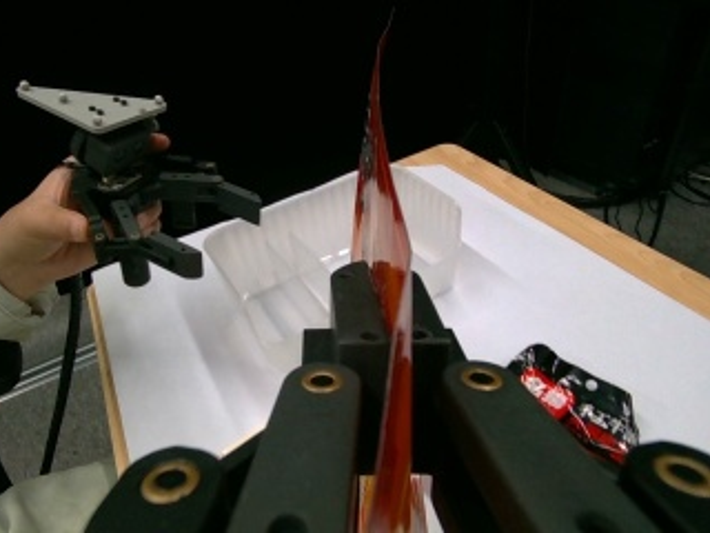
| pixel [635, 141] depth estimate | 1.63 meters |
| pixel [420, 365] to pixel [631, 116] dist | 1.82 meters |
| pixel [378, 25] z-depth | 1.40 meters |
| nearest to cam (pixel [234, 189]|pixel [577, 136]) | Pixel [234, 189] |
| est. distance pixel [577, 136] to pixel [635, 141] | 0.18 meters |
| pixel [234, 189] / pixel [378, 25] distance | 1.22 meters |
| pixel [622, 41] z distance from camera | 1.48 meters |
| camera depth of pixel [420, 365] | 0.08 meters |
